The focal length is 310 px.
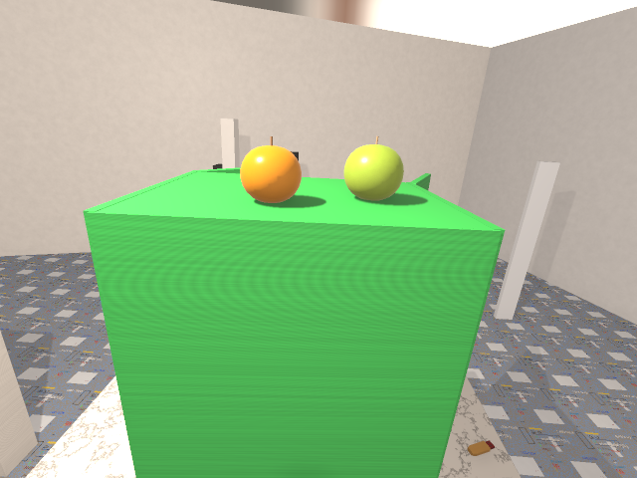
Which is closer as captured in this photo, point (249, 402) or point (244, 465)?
point (249, 402)

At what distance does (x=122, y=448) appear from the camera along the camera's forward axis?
19.77 inches

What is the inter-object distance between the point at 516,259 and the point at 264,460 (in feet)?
8.421

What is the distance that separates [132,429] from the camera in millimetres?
385

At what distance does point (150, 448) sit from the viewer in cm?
39.7

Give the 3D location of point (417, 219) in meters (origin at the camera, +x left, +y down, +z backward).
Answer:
(-0.108, -0.021, -0.339)

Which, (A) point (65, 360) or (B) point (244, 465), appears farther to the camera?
(A) point (65, 360)

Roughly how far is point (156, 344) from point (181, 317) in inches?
1.84

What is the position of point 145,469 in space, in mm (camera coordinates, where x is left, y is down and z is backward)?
(227, 303, -409)

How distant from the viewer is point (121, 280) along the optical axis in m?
0.318

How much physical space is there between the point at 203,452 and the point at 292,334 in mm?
216

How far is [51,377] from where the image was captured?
1745 mm

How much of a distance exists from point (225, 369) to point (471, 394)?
0.545 m

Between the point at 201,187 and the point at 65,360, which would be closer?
the point at 201,187

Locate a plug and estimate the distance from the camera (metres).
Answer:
(480, 448), 0.528 metres

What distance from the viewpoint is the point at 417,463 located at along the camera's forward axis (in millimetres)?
424

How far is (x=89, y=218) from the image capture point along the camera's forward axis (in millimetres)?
295

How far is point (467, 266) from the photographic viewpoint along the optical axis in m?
0.327
